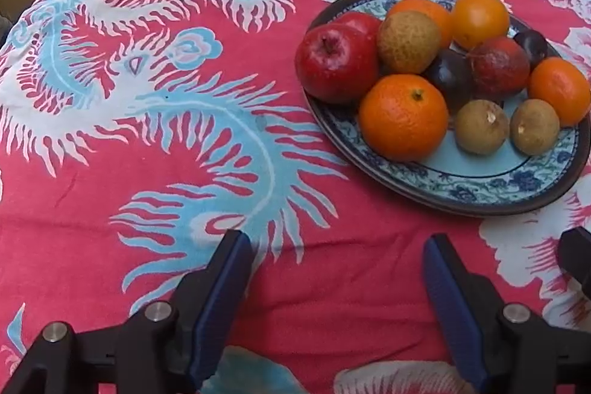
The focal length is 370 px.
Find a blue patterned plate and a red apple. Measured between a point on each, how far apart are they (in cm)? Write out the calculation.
Blue patterned plate: at (471, 191), depth ≈ 13.8 cm
Red apple: at (336, 61), depth ≈ 12.9 cm
Gap in the image plane ≈ 7.1 cm
Depth gap = 13.8 - 12.9 = 0.9 cm
Distance = sqrt(gap in the image plane^2 + depth gap^2) = sqrt(7.1^2 + 0.9^2) = 7.2 cm
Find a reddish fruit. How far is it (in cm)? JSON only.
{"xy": [499, 66], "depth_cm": 15.2}
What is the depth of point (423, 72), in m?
0.15
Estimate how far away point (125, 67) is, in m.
0.17
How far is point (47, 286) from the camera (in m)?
0.10
